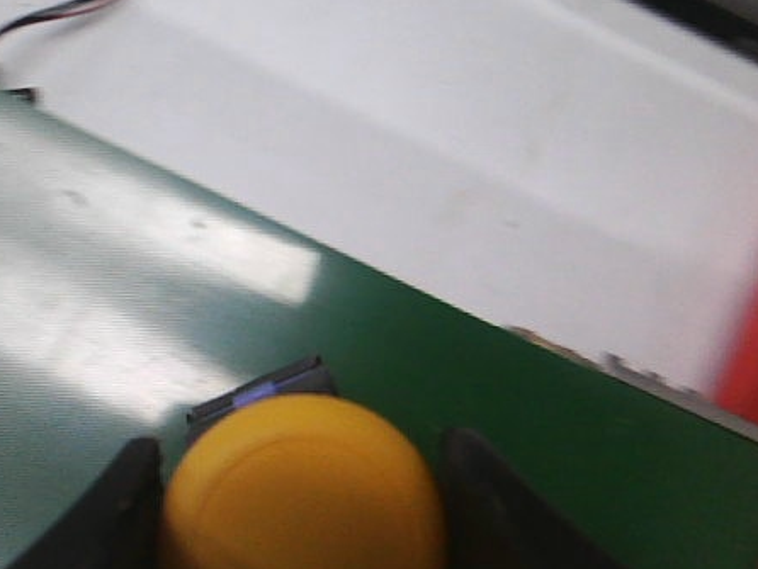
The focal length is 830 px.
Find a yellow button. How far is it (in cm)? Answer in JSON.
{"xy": [305, 539], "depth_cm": 10.1}
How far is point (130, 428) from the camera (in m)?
0.259
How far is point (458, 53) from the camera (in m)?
0.365
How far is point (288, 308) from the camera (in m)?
0.269
